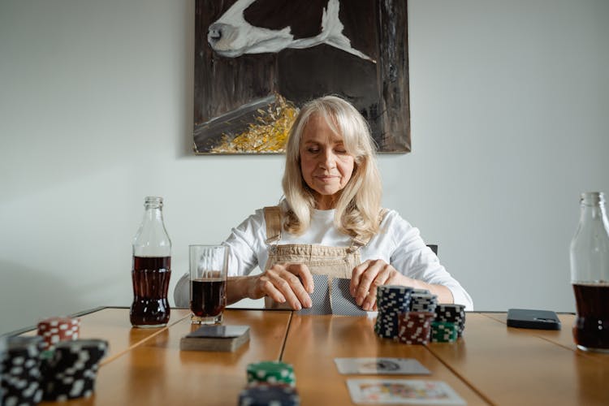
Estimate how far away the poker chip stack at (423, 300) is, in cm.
95.2
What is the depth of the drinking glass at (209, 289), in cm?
110.4
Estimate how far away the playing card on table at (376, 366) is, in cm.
71.7
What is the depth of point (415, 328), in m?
0.896
